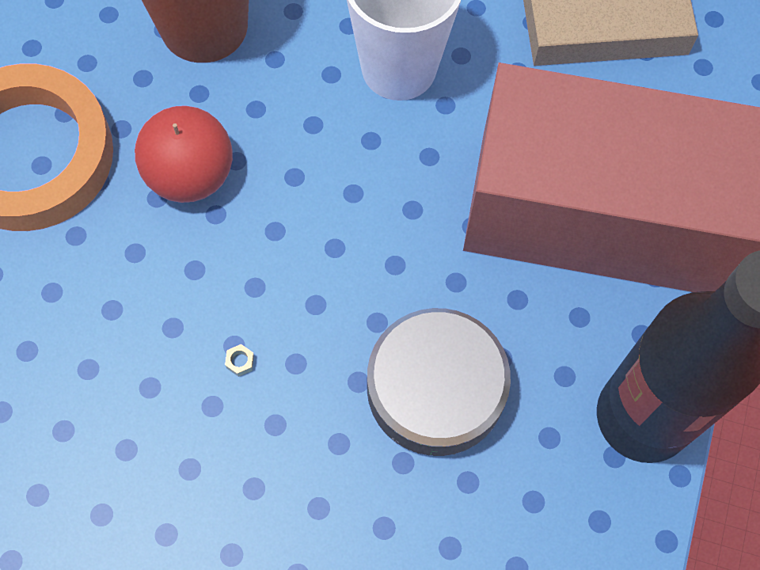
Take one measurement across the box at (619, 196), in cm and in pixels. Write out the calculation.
True span ~ 12.3 cm
Edges: (606, 277), (639, 86)
Apparent span = sqrt((639 - 606)**2 + (277 - 86)**2) = 194 px
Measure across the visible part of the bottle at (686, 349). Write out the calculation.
True span ~ 5.9 cm
Edges: (657, 314), (733, 407)
Apparent span = sqrt((733 - 657)**2 + (407 - 314)**2) = 120 px
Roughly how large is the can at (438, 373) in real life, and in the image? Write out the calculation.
True span ~ 8.7 cm
Edges: (438, 308), (438, 455)
Apparent span = 455 - 308 = 147 px
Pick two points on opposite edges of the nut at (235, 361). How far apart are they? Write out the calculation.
True span ~ 1.8 cm
Edges: (225, 366), (253, 354)
Apparent span = sqrt((253 - 225)**2 + (366 - 354)**2) = 30 px
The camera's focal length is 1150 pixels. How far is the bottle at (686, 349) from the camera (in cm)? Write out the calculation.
Distance from the camera = focal length * true span / apparent span = 1150 * 5.9 / 120 = 56.5 cm
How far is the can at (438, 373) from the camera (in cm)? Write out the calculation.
Distance from the camera = focal length * true span / apparent span = 1150 * 8.7 / 147 = 68.1 cm
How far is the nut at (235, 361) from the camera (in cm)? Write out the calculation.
Distance from the camera = focal length * true span / apparent span = 1150 * 1.8 / 30 = 69.0 cm
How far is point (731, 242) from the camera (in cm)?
65.8
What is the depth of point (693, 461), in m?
0.698
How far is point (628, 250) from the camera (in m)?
0.695
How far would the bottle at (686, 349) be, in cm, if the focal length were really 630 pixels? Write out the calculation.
Distance from the camera = focal length * true span / apparent span = 630 * 5.9 / 120 = 31.0 cm
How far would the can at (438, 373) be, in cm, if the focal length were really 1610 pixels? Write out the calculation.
Distance from the camera = focal length * true span / apparent span = 1610 * 8.7 / 147 = 95.3 cm
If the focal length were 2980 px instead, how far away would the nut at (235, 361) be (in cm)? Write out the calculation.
Distance from the camera = focal length * true span / apparent span = 2980 * 1.8 / 30 = 178.8 cm
